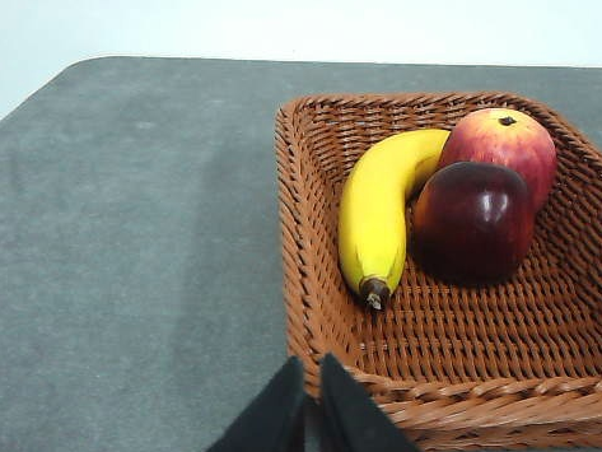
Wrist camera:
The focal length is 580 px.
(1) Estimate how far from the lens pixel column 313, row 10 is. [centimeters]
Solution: It's about 66.6 cm away.
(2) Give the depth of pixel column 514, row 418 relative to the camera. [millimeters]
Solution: About 184 mm from the camera.
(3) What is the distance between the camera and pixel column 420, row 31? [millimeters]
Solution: It's roughly 677 mm from the lens.
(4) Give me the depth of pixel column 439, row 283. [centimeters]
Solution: It's 31.6 cm away.
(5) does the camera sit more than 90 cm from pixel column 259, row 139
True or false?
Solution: false
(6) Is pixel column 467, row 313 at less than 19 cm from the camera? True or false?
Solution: false
